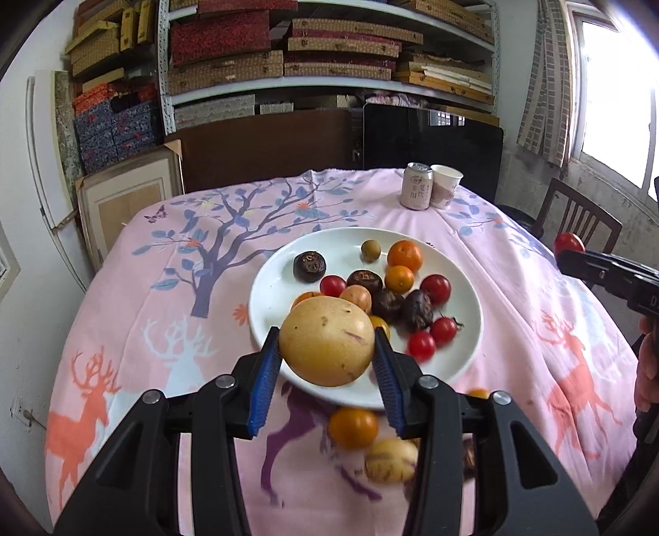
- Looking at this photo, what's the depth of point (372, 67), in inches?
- 36.3 in.
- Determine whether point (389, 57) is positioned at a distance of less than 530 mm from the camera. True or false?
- False.
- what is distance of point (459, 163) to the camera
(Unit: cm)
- 121.1 cm.
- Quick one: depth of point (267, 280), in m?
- 0.288 m.
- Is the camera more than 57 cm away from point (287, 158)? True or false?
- True.
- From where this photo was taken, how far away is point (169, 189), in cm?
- 95.6 cm.
